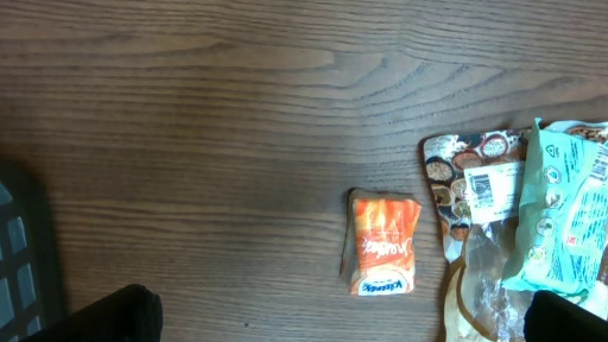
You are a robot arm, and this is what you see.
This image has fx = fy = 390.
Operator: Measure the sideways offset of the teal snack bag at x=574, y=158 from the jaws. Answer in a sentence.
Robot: The off-center distance of the teal snack bag at x=574, y=158 from the gripper centerline is 16.1 centimeters right.
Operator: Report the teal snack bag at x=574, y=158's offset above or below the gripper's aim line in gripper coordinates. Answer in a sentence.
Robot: The gripper's vertical error to the teal snack bag at x=574, y=158, expressed in its own frame, is 3.6 centimeters down.
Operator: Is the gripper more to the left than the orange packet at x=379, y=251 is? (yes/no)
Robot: yes
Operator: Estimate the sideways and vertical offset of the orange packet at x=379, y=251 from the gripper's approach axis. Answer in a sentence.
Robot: To center the orange packet at x=379, y=251 on the tool axis, the gripper moves 2.8 centimeters right and 10.0 centimeters down.
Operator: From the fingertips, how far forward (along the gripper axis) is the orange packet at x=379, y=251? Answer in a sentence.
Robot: Ignoring sideways offset, the orange packet at x=379, y=251 is ahead of the fingertips along the tool axis by 15.1 centimeters.
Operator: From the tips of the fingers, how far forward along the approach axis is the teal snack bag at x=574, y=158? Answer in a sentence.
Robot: The teal snack bag at x=574, y=158 lies ahead of the gripper tips, along the gripper axis, by 16.9 centimeters.
